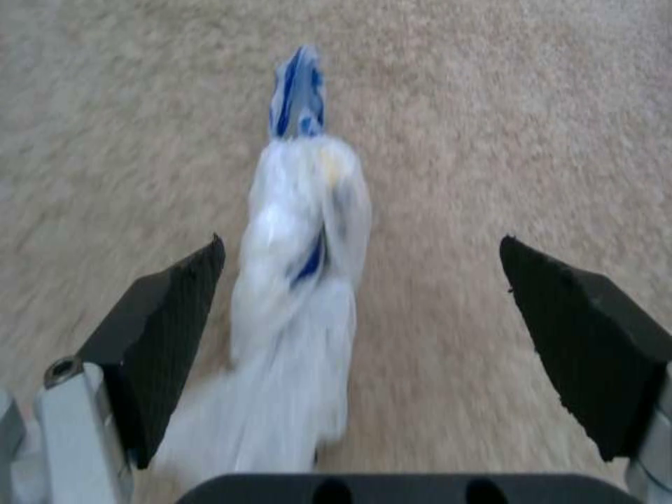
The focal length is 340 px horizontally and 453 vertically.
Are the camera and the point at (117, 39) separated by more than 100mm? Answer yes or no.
Yes

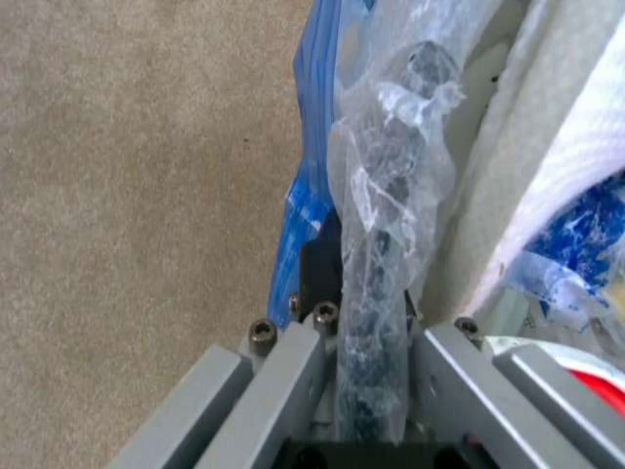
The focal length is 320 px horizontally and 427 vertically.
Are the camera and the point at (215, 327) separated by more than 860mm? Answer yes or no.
No

